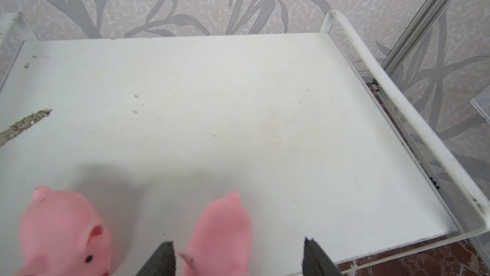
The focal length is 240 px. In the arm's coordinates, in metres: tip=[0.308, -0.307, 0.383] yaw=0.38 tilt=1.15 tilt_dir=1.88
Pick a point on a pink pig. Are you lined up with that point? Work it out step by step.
Pink pig: at (65, 234)
Spot straight below the gripper: (233, 262)
Gap right in the image ~ -0.072 m
Gap up in the image ~ 0.009 m
Image right, in the arm's axes = (cos(yaw), sin(yaw)) = (cos(0.38), sin(0.38)) = (0.929, 0.371)
Image up, in the arm's axes = (-sin(yaw), cos(yaw)) = (-0.371, 0.929)
Move = gap right * image right + gap up * image up = -0.072 * (0.929, 0.371) + 0.009 * (-0.371, 0.929) = (-0.070, -0.018) m
Goal = tip + move = (0.308, -0.307) + (-0.070, -0.018) = (0.238, -0.325) m
Length of the move = sqrt((-0.070)**2 + (-0.018)**2) = 0.072 m
Lined up (within 0.02 m)? 0.072 >= 0.02, so no
